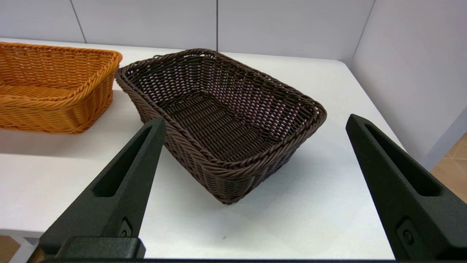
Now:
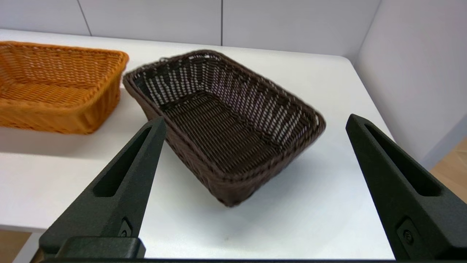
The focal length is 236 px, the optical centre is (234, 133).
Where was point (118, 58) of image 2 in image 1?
[111, 58]
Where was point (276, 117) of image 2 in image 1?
[274, 111]
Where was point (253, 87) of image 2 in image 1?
[250, 82]
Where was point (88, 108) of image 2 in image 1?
[77, 102]
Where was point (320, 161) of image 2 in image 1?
[321, 157]
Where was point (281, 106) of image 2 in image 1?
[279, 100]
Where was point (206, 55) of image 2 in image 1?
[201, 54]
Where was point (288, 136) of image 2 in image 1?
[287, 130]
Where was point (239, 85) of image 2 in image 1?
[235, 82]
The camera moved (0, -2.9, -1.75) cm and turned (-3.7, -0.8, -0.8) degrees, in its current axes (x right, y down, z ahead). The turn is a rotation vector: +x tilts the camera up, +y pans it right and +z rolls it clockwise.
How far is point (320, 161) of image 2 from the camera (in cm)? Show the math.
Match in image 1: (321, 157)
Lens distortion: small
With the camera's turn undone = (321, 157) rotated by (3.7, 0.8, 0.8) degrees = (324, 143)
Parallax in y = 143 - 161 = -18 px
Pixels from centre = 143 - 133 = 10 px
Depth = (focal length · move down - pixels from centre · move ahead) / parallax = (236 · (-2.9) - 10 · (-1.75)) / (-18) = (-684.4 - (-17.5)) / (-18) = -666.9 / (-18) = 37.0 cm
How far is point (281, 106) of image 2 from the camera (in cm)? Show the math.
Match in image 1: (279, 100)
Lens distortion: small
With the camera's turn undone = (279, 100) rotated by (3.7, 0.8, 0.8) degrees = (284, 85)
Parallax in y = 85 - 106 = -21 px
Pixels from centre = 85 - 133 = -48 px
Depth = (focal length · move down - pixels from centre · move ahead) / parallax = (236 · (-2.9) - (-48) · (-1.75)) / (-21) = (-684.4 - 84) / (-21) = -768.4 / (-21) = 36.6 cm
